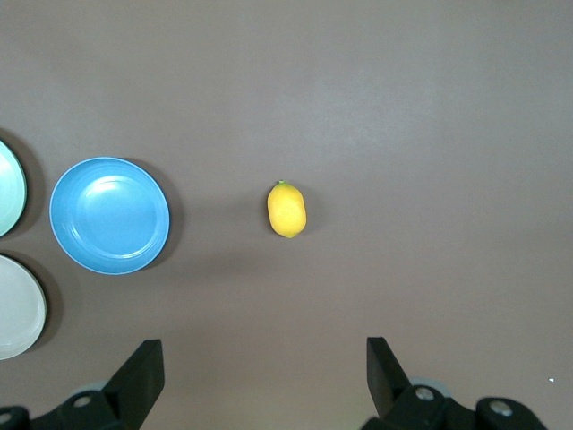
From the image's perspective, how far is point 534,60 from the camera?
555mm

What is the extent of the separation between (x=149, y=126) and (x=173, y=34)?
0.496ft

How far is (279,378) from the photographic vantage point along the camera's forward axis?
64.9cm

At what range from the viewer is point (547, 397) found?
0.656m

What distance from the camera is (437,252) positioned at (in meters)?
0.608

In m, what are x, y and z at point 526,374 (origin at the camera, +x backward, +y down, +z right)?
(-0.648, 0.298, 0.450)

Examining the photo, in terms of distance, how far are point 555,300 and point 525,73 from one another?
1.320ft

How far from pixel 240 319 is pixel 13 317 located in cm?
40.5

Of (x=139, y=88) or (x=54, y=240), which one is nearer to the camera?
(x=139, y=88)

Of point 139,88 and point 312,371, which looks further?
point 312,371

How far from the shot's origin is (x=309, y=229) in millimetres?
601

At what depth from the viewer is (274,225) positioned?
1.814ft

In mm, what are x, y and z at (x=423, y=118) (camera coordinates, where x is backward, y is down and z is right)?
(-570, -161, 224)

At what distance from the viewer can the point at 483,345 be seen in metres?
0.638

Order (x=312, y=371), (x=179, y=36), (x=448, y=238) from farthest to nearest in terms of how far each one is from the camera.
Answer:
(x=312, y=371), (x=448, y=238), (x=179, y=36)

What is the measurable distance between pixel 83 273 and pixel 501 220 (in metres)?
0.744

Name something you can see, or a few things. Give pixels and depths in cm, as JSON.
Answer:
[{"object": "blue plate", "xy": [108, 215], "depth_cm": 59.1}, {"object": "lemon", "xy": [286, 209], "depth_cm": 53.7}]

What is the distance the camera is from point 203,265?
2.010 ft
